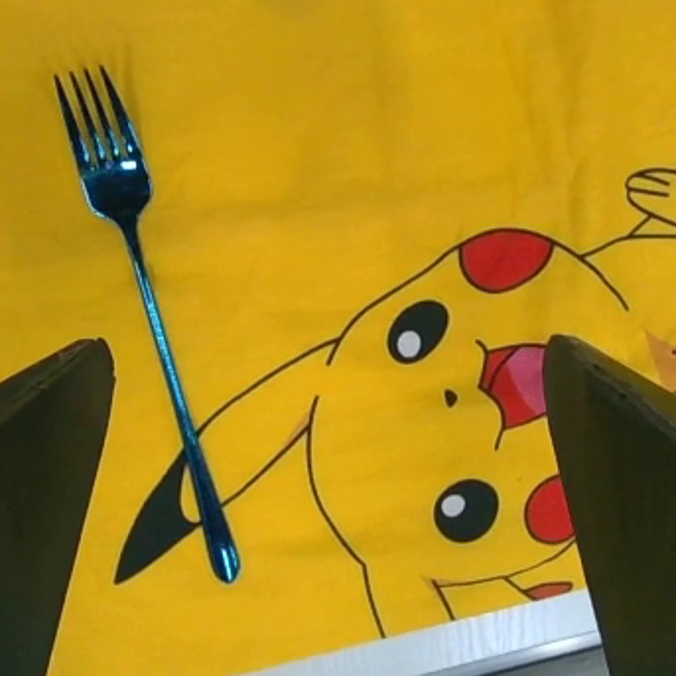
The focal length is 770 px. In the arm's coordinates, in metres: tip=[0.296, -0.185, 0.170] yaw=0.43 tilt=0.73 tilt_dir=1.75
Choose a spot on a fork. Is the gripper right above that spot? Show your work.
Fork: at (115, 174)
Going straight down, the gripper lands at: (245, 244)
Error right in the picture ≈ -0.047 m
Error up in the picture ≈ 0.027 m
Picture right, in the arm's axes = (cos(yaw), sin(yaw)) = (cos(0.43), sin(0.43)) = (0.909, 0.417)
Picture up, in the arm's axes = (-sin(yaw), cos(yaw)) = (-0.417, 0.909)
Move = error right · picture right + error up · picture up = -0.047 · (0.909, 0.417) + 0.027 · (-0.417, 0.909) = (-0.054, 0.005) m
Target = tip + move = (0.296, -0.185) + (-0.054, 0.005) = (0.242, -0.180) m
Length of the move = √((-0.054)² + 0.005²) = 0.054 m
Lined up (within 0.02 m)? 0.054 ≥ 0.02, so no
